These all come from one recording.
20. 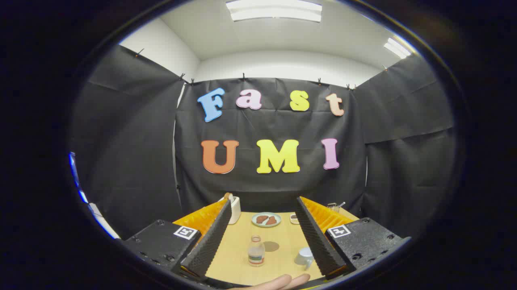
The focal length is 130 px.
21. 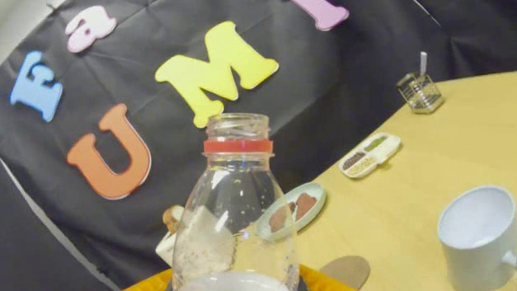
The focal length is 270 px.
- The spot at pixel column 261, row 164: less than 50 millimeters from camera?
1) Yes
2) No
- 2
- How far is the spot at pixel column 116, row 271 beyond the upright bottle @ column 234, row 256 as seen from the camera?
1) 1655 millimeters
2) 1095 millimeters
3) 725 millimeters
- 3
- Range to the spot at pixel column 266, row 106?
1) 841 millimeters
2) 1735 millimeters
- 1
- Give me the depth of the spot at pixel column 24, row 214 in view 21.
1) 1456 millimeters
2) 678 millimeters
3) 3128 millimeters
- 2
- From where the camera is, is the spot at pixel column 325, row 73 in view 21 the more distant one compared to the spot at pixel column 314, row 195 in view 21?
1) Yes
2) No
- 1
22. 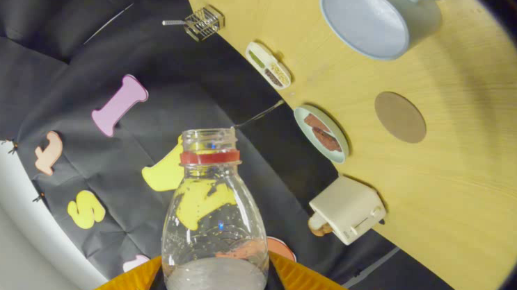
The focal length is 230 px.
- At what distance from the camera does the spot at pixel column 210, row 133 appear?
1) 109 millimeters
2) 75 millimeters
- 1
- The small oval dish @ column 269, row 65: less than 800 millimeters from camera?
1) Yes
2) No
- 1
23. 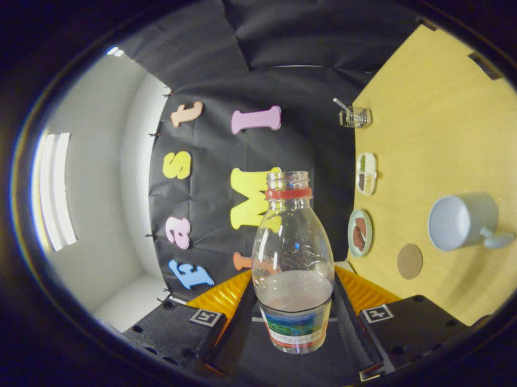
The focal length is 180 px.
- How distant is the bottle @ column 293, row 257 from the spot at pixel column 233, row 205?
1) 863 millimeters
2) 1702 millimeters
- 1
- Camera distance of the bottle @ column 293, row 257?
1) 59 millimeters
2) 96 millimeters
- 2
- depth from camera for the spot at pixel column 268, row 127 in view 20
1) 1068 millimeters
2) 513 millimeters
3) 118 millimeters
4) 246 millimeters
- 1
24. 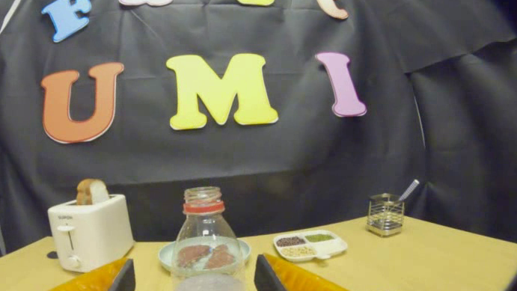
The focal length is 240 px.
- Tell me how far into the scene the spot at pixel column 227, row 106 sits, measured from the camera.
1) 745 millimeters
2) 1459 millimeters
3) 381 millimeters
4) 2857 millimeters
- 1
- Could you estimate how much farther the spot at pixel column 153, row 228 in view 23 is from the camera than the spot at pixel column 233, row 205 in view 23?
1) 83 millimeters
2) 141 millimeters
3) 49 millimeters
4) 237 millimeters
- 4
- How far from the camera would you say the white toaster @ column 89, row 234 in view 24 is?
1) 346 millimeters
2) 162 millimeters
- 1
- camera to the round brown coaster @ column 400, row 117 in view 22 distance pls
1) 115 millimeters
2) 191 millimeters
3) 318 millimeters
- 3
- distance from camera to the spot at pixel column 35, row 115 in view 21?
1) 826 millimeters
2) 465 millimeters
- 1
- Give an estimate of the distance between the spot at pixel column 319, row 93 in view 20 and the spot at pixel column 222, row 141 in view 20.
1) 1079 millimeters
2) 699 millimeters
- 1
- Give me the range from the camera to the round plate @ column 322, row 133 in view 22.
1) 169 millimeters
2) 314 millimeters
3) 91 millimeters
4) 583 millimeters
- 4
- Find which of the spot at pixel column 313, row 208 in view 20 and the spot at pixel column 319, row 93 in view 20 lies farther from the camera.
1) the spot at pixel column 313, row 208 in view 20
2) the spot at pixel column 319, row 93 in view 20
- 2
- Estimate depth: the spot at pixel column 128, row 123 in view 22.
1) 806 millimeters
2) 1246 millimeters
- 1
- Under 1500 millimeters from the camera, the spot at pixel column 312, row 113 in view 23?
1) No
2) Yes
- 2
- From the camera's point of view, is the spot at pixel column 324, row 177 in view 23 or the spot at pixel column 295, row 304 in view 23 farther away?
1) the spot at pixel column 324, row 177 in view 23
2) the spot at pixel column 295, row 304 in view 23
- 1
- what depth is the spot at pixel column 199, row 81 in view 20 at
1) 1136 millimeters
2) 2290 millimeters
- 1
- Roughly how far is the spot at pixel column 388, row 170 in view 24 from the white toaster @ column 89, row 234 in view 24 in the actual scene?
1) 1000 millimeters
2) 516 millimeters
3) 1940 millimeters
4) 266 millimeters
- 1
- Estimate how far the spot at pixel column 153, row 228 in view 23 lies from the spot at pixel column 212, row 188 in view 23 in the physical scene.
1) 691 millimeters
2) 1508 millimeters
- 1
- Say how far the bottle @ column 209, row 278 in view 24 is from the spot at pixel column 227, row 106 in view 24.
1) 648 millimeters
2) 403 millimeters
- 1
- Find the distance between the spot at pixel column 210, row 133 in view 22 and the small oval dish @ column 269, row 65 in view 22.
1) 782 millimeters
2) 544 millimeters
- 2
